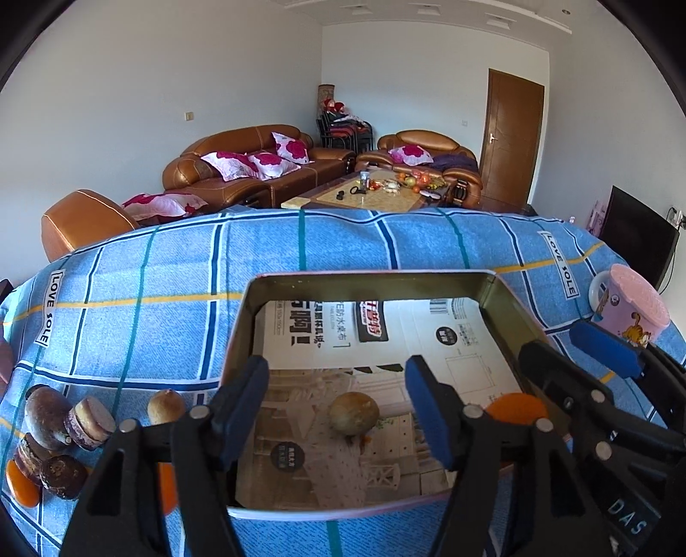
Input: State how much farther from the camera the spot at pixel 438,85 is than the spot at pixel 288,419. Report lengths in m.
Output: 2.60 metres.
Input: State how much farther from the camera the spot at pixel 319,130 is than the spot at pixel 286,105. Report lengths in m.
Output: 0.59 metres.
Input: State how much farther from the camera the spot at pixel 411,146 is than the spot at pixel 179,171. Report lengths in m.
Output: 1.16 metres.
Input: Between the spot at pixel 179,171 and the spot at pixel 438,85, how far is it in m?
Output: 3.62 metres.
